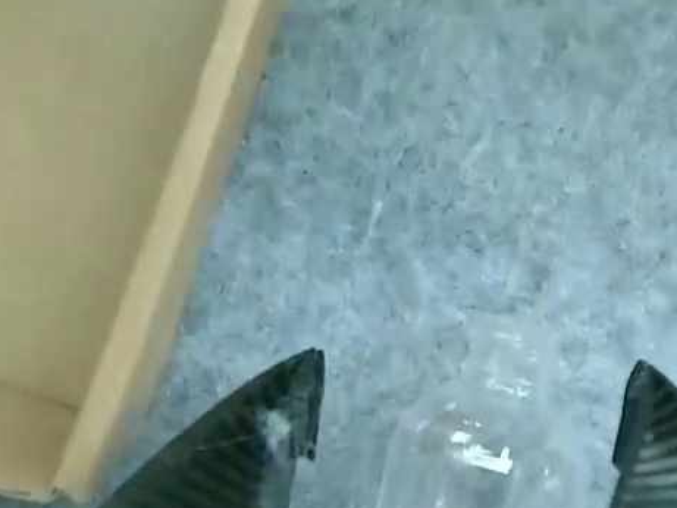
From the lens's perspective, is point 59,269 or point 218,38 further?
point 59,269

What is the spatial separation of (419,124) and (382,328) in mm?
50

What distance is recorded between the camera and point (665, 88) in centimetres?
15.9

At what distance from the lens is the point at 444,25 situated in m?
0.159

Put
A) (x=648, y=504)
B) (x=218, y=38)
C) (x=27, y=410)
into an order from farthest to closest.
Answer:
1. (x=27, y=410)
2. (x=218, y=38)
3. (x=648, y=504)

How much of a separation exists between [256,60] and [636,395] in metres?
0.096

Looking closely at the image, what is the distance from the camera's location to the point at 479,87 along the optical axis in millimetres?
158

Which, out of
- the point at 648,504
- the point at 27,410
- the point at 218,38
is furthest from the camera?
the point at 27,410

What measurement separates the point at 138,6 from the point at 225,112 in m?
0.055

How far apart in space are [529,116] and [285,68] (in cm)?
6.0

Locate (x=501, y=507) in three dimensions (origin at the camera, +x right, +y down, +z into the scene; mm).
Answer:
(39, 60, 157)

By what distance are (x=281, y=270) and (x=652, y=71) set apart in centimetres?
10.4

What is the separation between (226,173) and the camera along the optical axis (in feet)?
0.503

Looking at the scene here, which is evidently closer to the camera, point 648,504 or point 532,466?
point 648,504

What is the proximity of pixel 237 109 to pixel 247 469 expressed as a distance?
0.070 m

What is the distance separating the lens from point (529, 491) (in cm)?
15.7

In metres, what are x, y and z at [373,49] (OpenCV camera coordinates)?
(0.008, -0.049, 0.158)

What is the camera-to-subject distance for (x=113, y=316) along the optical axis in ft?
0.502

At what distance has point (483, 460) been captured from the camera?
157mm

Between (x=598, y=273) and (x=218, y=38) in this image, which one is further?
(x=598, y=273)

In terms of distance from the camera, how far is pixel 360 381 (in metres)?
0.156

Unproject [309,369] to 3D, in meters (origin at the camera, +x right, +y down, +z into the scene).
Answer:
(-0.005, 0.020, 0.116)

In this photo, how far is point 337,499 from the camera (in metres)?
0.156
